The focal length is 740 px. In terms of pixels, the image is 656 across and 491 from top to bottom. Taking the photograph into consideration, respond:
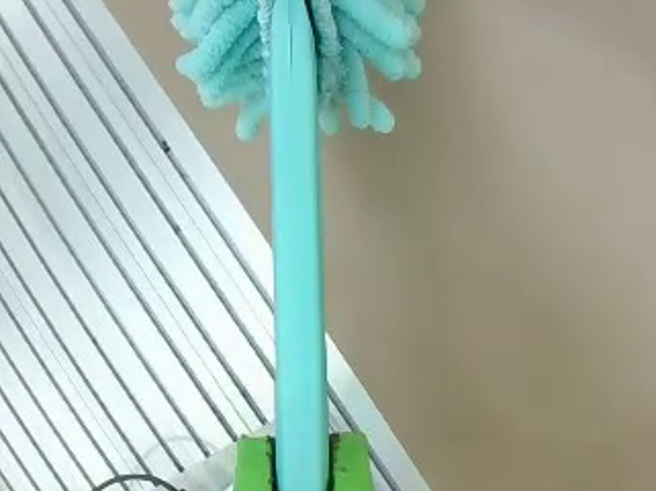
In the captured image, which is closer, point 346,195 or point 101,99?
point 346,195

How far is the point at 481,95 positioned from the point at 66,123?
35.4cm

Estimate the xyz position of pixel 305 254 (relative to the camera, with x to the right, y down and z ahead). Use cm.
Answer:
(-0.4, 0.2, 14.1)

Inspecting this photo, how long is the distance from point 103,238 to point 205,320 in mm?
107

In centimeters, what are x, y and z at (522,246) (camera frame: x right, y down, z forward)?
(9.7, 0.0, 36.2)

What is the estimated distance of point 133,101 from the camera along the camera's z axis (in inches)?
21.58

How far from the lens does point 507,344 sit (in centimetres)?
37.0

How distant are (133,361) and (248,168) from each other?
0.853ft

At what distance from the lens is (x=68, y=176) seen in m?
0.57

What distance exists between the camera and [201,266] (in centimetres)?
55.4

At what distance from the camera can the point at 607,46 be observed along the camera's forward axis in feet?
1.11

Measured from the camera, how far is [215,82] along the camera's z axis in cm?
18.2

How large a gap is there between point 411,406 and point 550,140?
0.15m

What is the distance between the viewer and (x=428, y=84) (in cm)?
36.1

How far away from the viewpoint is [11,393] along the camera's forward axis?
61.5 cm

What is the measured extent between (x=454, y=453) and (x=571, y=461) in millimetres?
64

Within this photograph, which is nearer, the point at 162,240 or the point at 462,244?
the point at 462,244

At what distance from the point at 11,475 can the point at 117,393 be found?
162mm

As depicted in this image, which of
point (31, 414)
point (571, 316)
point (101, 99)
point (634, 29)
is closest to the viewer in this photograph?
point (634, 29)

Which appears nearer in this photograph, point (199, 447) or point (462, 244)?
point (462, 244)

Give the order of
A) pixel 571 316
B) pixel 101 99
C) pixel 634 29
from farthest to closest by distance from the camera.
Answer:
pixel 101 99 > pixel 571 316 > pixel 634 29

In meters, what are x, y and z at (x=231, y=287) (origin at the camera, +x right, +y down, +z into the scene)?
(-0.072, 0.031, 0.551)

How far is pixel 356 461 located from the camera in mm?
134
